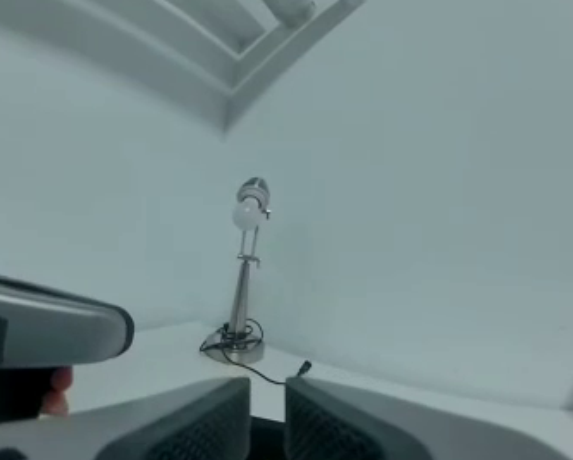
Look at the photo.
Q: Compare the depth of the surface at <195, 93> and the surface at <252, 257>; which is closer to the camera?
A: The surface at <252, 257>
Q: Compare the depth of the surface at <429, 216> and the surface at <329, 274>; which is closer to the camera?
A: The surface at <429, 216>
Q: What depth would a depth sensor at the camera report for the surface at <245, 304>?
A: Around 60.5 cm
